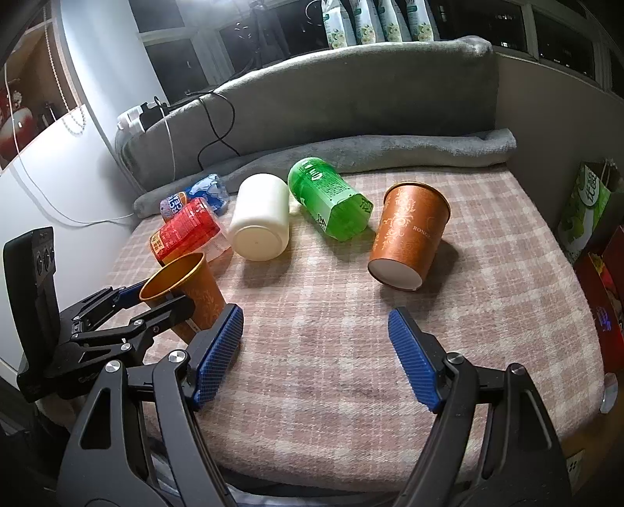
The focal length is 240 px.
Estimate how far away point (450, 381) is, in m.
0.063
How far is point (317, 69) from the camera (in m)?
0.298
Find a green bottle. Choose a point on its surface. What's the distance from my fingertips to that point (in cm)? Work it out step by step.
Where the fingertips would meet: pixel (315, 313), depth ~ 12.9 cm
Green bottle: pixel (341, 210), depth ~ 24.7 cm
Ahead = object depth - fingertip depth = 24.7 - 12.9 = 11.8 cm
Right of the fingertips ~ 2.8 cm
Down from the fingertips ~ -7.4 cm
Straight-line distance = sqrt(ahead**2 + right**2 + down**2) = sqrt(11.8**2 + 2.8**2 + (-7.4)**2) = 14.2 cm
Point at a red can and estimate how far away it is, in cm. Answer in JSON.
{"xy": [191, 227], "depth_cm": 26.8}
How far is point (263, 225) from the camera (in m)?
0.250
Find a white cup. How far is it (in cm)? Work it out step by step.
Location: (258, 234)
Edge pixels: (232, 217), (288, 217)
Size in the image = 288 - 232 = 56 px
True size ~ 6.4 cm
Distance = focal length * true size / size in the image = 240 * 6.4 / 56 = 27.4 cm
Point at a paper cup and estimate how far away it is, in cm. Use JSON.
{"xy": [417, 213], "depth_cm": 19.4}
